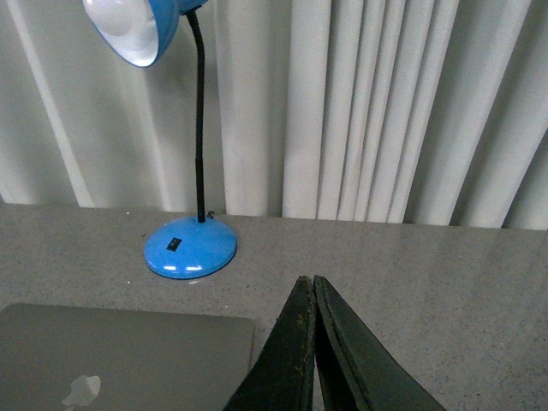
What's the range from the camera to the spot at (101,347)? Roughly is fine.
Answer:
37 cm.
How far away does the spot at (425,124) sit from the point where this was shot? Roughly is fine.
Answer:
50 cm.
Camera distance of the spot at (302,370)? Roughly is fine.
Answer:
6 cm.
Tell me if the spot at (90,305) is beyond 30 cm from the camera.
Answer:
Yes.
